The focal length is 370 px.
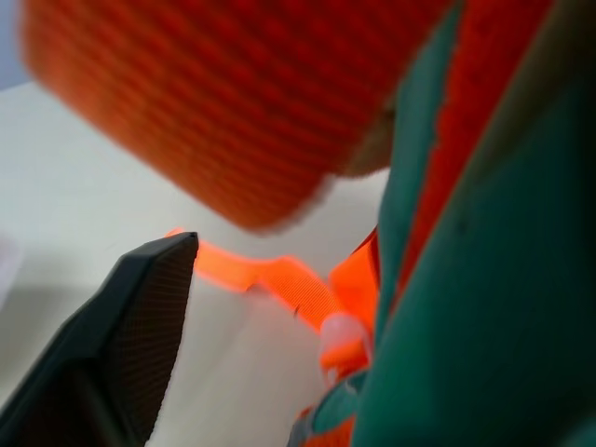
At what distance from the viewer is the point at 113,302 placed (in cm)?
6.3

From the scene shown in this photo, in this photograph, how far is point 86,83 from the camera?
6.2 centimetres

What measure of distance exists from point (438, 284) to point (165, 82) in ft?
0.168

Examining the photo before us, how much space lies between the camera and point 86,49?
0.191 feet

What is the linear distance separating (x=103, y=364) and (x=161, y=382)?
0.072ft

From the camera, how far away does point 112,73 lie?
0.058m

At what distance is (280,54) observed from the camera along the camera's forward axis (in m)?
0.054

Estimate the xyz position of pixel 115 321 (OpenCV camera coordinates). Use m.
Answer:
(-0.029, 0.016, 0.060)

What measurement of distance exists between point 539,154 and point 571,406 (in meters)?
0.034

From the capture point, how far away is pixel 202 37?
52mm

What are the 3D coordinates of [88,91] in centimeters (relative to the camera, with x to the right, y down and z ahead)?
(-3.6, -2.3, 6.4)

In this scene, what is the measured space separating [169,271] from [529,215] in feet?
0.216

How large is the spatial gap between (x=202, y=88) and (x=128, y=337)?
43 mm

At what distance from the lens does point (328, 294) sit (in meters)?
0.166

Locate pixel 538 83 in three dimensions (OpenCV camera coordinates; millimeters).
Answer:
(29, -17, 43)

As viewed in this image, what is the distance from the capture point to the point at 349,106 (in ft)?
0.201

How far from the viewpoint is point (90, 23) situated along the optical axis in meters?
0.055

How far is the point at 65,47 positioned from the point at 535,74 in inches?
2.71
